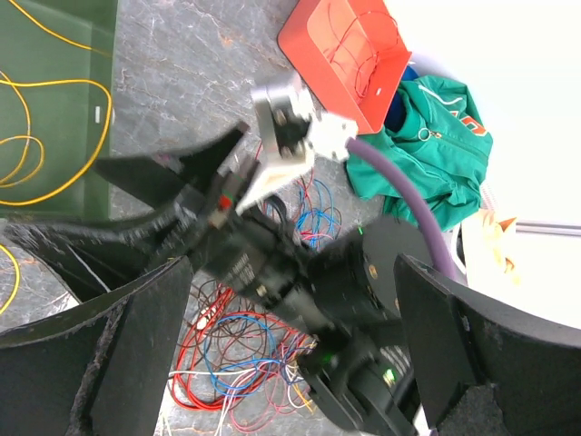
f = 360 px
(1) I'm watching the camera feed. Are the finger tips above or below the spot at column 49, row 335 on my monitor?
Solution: above
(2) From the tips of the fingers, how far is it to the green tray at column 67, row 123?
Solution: 282mm
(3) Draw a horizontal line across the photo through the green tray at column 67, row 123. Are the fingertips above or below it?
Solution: below
